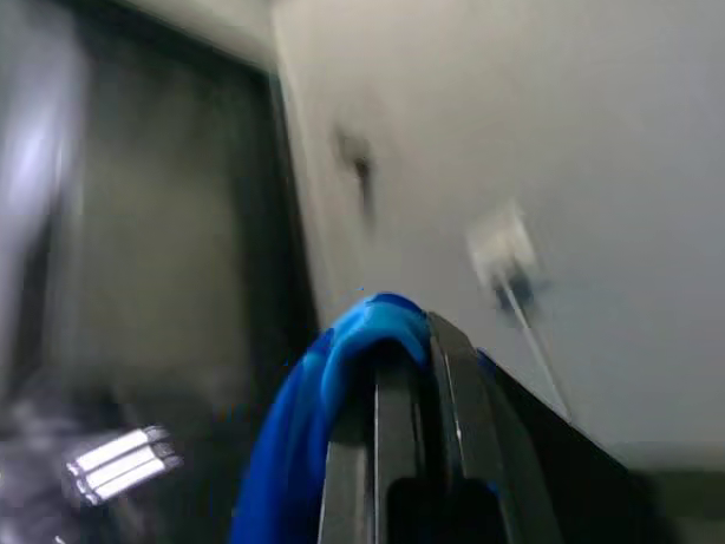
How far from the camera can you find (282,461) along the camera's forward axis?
85 mm

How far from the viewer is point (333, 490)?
0.066 metres

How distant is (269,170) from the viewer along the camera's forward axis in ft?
3.069

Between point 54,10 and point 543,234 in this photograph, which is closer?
point 543,234

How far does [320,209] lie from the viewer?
2.950ft

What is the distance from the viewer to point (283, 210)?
912 mm

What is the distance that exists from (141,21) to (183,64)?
96 mm

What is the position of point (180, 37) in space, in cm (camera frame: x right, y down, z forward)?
(-34.3, -44.2, 89.0)

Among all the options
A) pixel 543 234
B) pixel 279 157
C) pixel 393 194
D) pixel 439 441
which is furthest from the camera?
pixel 279 157

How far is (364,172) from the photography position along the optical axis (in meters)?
0.829

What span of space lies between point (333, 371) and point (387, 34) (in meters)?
0.875

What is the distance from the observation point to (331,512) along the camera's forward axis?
0.063 metres

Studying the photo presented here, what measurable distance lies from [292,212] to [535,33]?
0.508 metres

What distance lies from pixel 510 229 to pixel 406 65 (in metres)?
0.369

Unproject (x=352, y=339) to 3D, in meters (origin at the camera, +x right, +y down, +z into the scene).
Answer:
(-0.002, 0.012, 0.084)

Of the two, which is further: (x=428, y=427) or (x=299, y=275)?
(x=299, y=275)

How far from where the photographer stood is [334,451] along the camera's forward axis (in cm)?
7.1

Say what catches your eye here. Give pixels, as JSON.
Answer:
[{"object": "pale wall", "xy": [552, 141]}]
